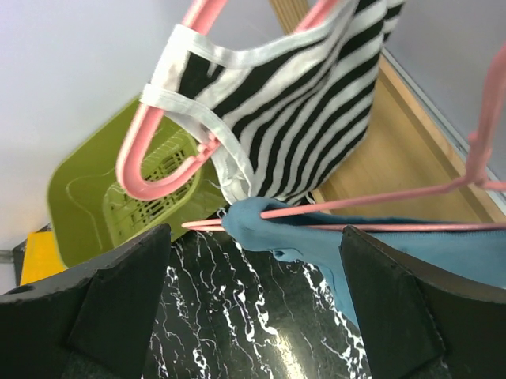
Q1. camera to the blue cloth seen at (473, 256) distance pls
Use mm.
A1. 230

Q2. Does the end effector need a leftward or rightward shift to align with the blue cloth?
A2. right

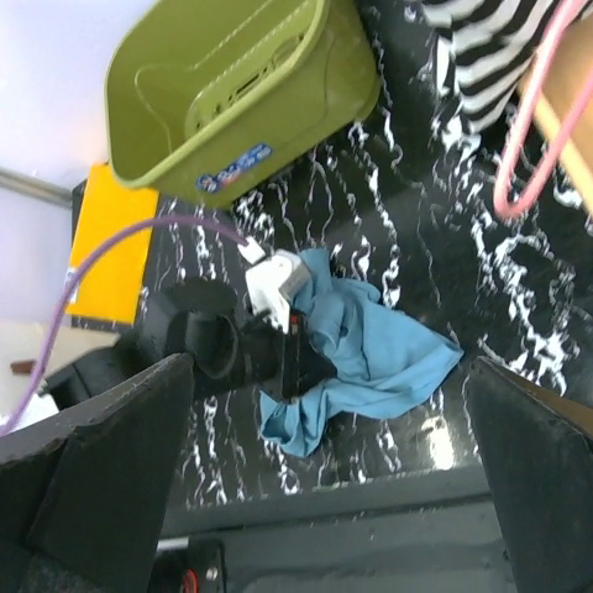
Q3. camera to the blue cloth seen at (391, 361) distance pls
Use mm.
A3. 550

Q4. Does the end effector need a leftward or rightward shift to align with the blue cloth?
A4. right

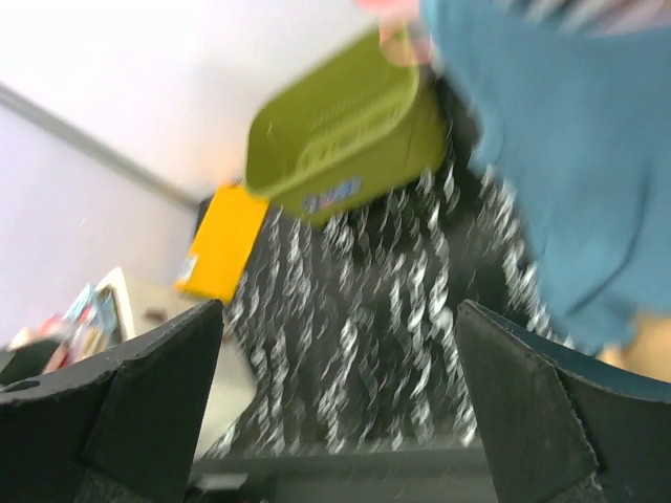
Q5. camera to the blue cloth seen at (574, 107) distance pls
Use mm.
A5. 312

Q6. Does the end effector need a leftward or rightward shift to align with the blue cloth?
A6. right

